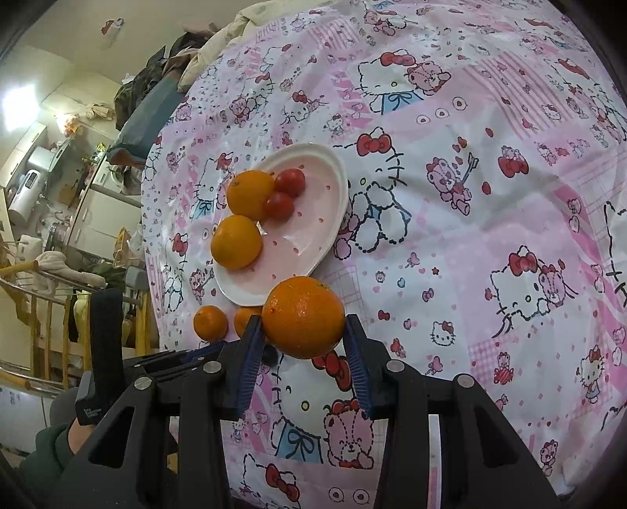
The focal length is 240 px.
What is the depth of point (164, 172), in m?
0.46
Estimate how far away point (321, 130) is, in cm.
26.9
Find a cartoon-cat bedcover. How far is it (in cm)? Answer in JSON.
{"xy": [490, 165], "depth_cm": 14.0}
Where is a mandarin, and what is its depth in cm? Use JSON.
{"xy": [304, 316], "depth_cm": 10.5}
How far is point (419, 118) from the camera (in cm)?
18.6
